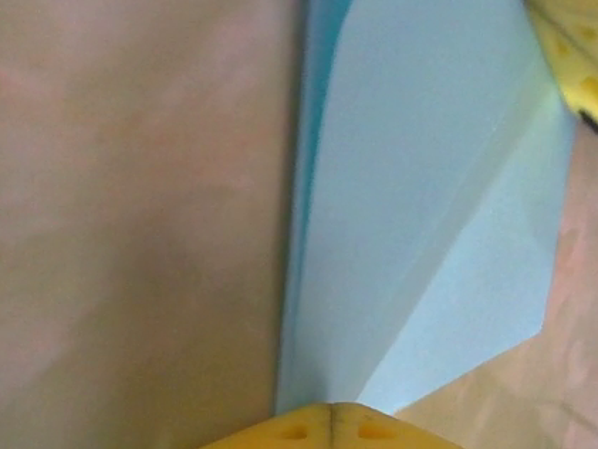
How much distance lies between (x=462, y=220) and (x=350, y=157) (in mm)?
38

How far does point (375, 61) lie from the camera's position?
84 mm

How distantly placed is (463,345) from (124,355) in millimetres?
83

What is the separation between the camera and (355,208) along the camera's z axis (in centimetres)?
8.9

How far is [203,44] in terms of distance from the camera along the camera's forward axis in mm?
64

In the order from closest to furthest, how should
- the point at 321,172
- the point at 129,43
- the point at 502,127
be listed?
the point at 129,43 < the point at 321,172 < the point at 502,127

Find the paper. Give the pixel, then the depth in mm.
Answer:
[439,168], 102 mm

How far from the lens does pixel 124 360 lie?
2.61 inches

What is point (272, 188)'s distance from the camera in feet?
0.249

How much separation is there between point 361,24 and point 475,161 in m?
0.043

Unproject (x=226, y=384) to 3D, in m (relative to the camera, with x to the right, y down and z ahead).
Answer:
(-0.010, 0.022, 0.078)

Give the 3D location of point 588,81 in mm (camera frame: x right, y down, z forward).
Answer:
(62, -31, 116)

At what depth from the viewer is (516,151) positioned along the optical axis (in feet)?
0.398

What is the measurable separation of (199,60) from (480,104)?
64 mm

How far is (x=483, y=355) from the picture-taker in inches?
5.22

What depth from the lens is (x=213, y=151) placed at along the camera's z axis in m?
0.068

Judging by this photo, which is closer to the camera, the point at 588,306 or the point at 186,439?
the point at 186,439

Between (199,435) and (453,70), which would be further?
(453,70)
